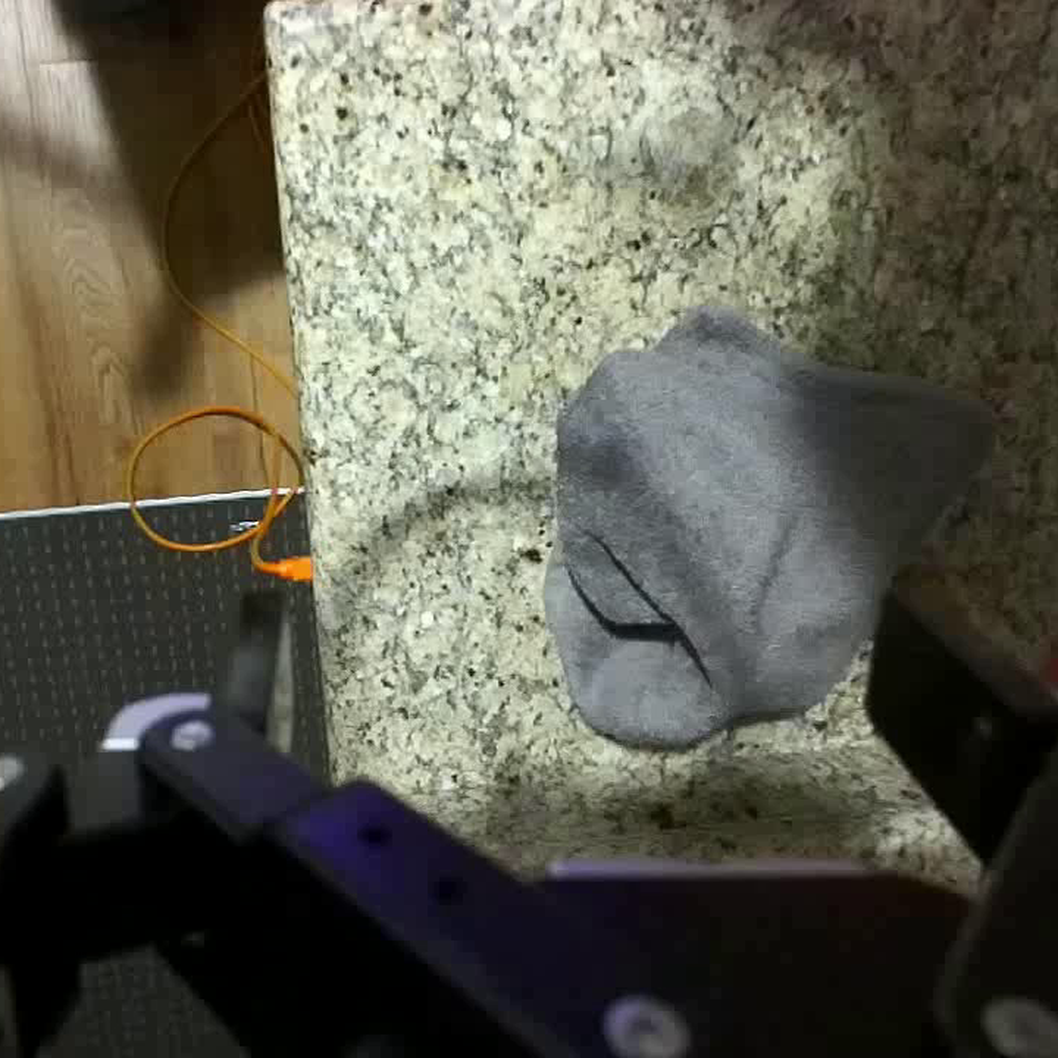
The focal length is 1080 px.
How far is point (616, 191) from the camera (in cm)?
60.9
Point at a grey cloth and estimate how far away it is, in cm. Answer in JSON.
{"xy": [763, 468], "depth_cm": 53.4}
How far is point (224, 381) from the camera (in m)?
1.49
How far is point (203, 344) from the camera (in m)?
1.47
